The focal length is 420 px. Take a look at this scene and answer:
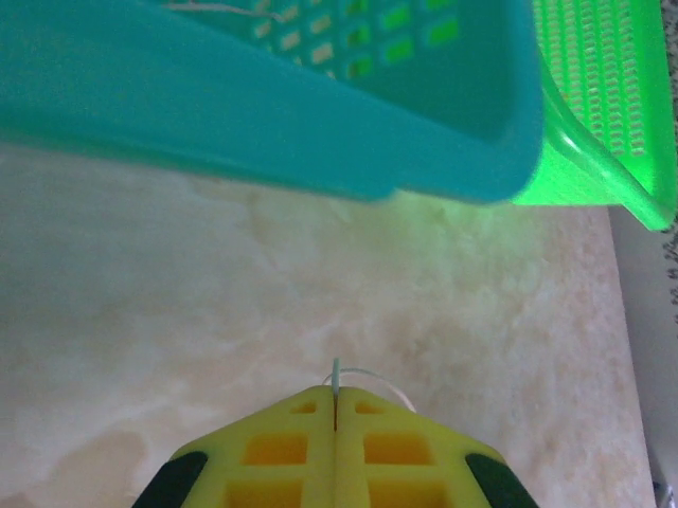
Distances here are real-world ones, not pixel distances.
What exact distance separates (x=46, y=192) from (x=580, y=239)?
46.4 cm

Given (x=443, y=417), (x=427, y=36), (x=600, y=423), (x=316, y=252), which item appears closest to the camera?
(x=427, y=36)

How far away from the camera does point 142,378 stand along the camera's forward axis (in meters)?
0.133

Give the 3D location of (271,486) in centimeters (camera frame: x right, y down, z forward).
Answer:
(-0.9, 3.3, 5.9)

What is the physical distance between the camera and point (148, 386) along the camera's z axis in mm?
134

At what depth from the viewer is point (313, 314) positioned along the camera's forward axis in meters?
0.183

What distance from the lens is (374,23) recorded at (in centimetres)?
12.6

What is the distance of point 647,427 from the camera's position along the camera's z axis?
564mm

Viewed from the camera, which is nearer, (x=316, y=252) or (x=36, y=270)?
(x=36, y=270)

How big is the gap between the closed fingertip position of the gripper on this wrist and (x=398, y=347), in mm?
130

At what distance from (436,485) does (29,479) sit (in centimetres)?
11.3

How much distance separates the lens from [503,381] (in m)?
0.288

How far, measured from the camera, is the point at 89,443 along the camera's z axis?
12.1 cm

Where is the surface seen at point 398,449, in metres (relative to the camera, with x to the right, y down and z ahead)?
(0.012, 0.034, 0.072)

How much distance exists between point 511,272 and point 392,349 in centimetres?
15.1

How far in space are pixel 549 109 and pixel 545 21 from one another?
28.7cm

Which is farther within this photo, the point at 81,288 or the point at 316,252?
the point at 316,252

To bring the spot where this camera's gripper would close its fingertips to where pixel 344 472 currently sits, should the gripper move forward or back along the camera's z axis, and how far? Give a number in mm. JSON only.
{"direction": "back", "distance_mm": 34}

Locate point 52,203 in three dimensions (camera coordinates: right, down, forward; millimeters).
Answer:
(-83, -16, 122)

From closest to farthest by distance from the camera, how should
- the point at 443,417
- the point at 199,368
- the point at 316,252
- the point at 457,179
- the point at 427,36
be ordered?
the point at 457,179, the point at 427,36, the point at 199,368, the point at 316,252, the point at 443,417

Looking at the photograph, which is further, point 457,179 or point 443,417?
point 443,417

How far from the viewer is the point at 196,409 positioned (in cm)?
14.3

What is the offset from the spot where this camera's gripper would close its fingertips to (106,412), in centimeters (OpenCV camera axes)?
(-6.9, 1.3, 3.1)

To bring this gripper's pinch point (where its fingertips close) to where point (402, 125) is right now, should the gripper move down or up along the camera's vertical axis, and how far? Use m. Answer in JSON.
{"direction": "up", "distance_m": 0.055}

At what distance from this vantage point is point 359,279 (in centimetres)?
20.5

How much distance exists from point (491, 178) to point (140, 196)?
0.111 m

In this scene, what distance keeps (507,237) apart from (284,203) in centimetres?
20.9
